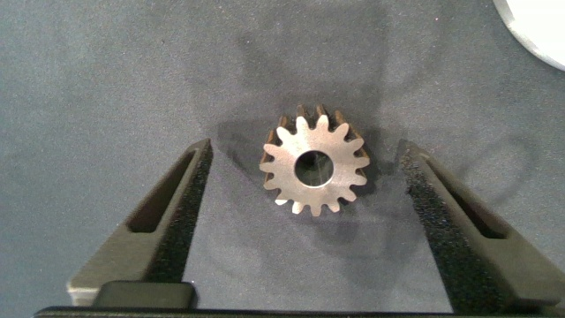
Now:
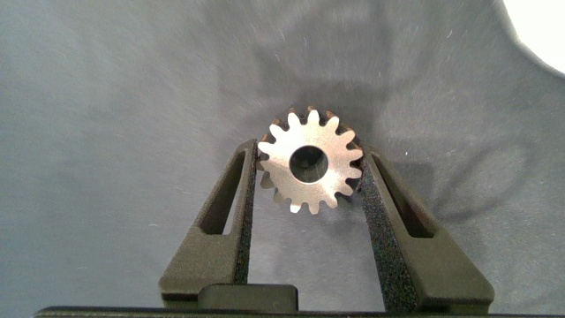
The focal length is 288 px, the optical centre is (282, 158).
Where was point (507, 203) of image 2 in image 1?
[493, 201]
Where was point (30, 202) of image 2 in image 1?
out of view
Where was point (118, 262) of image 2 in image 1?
[85, 266]
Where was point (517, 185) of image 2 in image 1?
[504, 182]
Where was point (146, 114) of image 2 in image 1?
[108, 106]
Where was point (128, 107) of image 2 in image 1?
[86, 99]
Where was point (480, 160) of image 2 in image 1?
[467, 156]
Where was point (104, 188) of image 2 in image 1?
[65, 187]
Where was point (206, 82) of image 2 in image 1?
[172, 71]
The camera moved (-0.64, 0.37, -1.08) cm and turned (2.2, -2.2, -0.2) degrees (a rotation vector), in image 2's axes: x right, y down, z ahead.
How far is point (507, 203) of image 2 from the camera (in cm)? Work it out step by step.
Match in image 1: (493, 201)
Lens distortion: small
With the camera's turn undone = (493, 201) rotated by (-2.2, 2.2, 0.2) degrees = (512, 215)
Shift in y = 215 - 203 = 12 px
Pixels from centre = 215 - 158 = 57 px
Depth = (focal length × move down - pixels from centre × move ahead) / shift = (288 × 0.37 - 57 × (-1.08)) / 12 = (106.56 - (-61.56)) / 12 = 168.12 / 12 = 14.0 cm
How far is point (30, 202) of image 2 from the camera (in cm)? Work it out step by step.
Match in image 1: out of view, so can't triangulate
Depth by eye ≈ 17.2 cm
